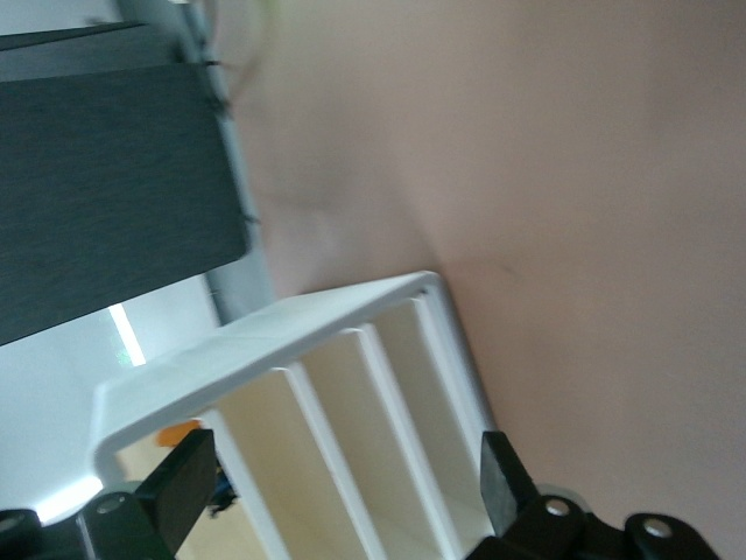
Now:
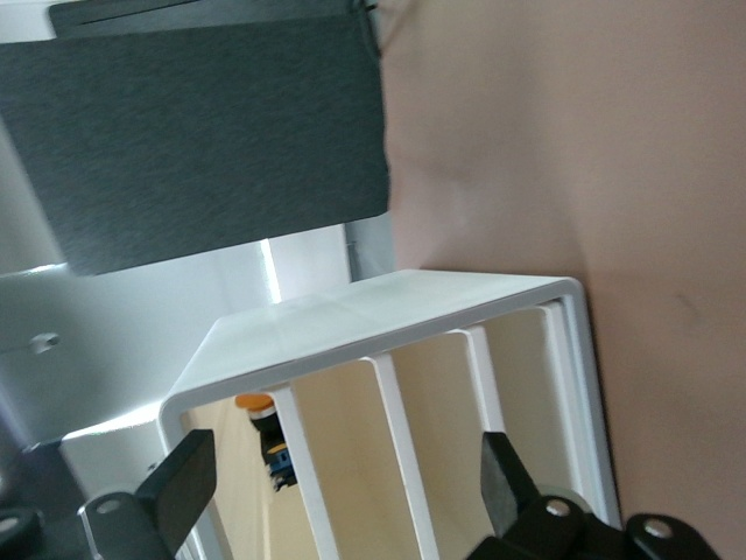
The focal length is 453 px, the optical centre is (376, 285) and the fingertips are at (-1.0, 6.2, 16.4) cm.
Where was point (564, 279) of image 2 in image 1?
[425, 273]
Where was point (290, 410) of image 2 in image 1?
[221, 428]
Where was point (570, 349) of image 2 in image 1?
[440, 327]
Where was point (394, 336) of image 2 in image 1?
[300, 343]
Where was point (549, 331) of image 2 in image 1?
[422, 317]
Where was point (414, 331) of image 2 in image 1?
[315, 337]
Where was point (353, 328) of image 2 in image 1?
[259, 346]
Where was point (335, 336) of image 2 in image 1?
[245, 356]
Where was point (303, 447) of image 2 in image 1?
[238, 461]
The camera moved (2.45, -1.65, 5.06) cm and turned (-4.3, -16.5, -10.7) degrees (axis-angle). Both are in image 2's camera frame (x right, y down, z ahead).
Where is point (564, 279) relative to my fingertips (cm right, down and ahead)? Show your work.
Same point in image 1: (425, 273)
Lens distortion: small
With the camera's turn undone = (425, 273) rotated by (4.3, 16.5, 10.7) degrees = (570, 260)
Parallax in y = 260 - 279 = -19 px
Pixels from centre = 260 - 285 = -25 px
Depth = (focal length * move down - pixels from centre * move ahead) / parallax = (453 * (-1.65) - (-25) * 5.06) / (-19) = (-747.45 - (-126.5)) / (-19) = -620.95 / (-19) = 32.7 cm
Right of the camera = (x - centre x) * depth / focal length = (564 - 376) * 32.7 / 453 = 13.6 cm
Down from the camera = (y - centre y) * depth / focal length = (279 - 285) * 32.7 / 453 = -0.4 cm
Offset = (right, down, depth) - fingertips = (13.6, -0.4, 32.7) - (-1.0, 6.2, 16.4) = (14.6, -6.6, 16.3) cm
Is that point where the fingertips would close? no
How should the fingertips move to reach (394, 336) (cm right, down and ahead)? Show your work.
Same point in image 1: (300, 343)
Lens distortion: small
With the camera's turn undone = (300, 343) rotated by (4.3, 16.5, 10.7) degrees = (425, 306)
Parallax in x = 425 - 394 = 31 px
Pixels from centre = 425 - 376 = 49 px
Depth = (focal length * move right - pixels from centre * move ahead) / parallax = (453 * 2.45 - 49 * 5.06) / 31 = (1109.85 - 247.94) / 31 = 861.91 / 31 = 27.8 cm
Right of the camera = (x - centre x) * depth / focal length = (394 - 376) * 27.8 / 453 = 1.1 cm
Down from the camera = (y - centre y) * depth / focal length = (336 - 285) * 27.8 / 453 = 3.1 cm
Offset = (right, down, depth) - fingertips = (1.1, 3.1, 27.8) - (-1.0, 6.2, 16.4) = (2.1, -3.1, 11.4) cm
Is that point where the fingertips would close? no
